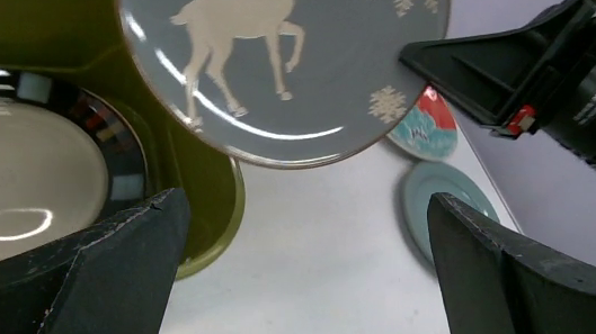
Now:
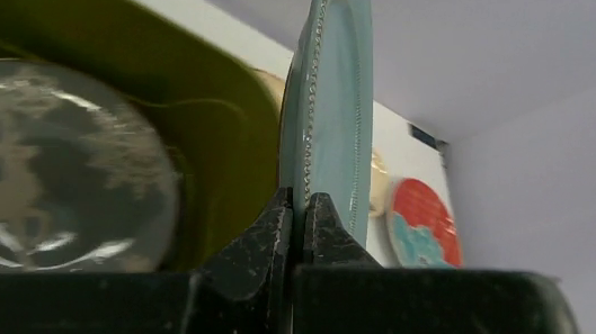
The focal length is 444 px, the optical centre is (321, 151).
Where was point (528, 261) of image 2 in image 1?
hidden
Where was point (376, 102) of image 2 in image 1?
hidden
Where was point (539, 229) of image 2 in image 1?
hidden
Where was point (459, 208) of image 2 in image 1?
hidden
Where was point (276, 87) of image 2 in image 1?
hidden
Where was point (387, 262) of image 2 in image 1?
[380, 145]
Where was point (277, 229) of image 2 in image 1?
on the gripper
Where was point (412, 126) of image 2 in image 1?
hidden
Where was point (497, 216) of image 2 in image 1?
hidden
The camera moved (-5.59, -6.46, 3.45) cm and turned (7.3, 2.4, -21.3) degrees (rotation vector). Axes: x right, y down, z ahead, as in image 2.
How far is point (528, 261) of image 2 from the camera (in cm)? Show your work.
In image 1: hidden, so can't triangulate
Depth ≈ 85.4 cm
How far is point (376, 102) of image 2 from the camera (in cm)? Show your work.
In image 1: hidden, so can't triangulate
Depth ≈ 88.6 cm
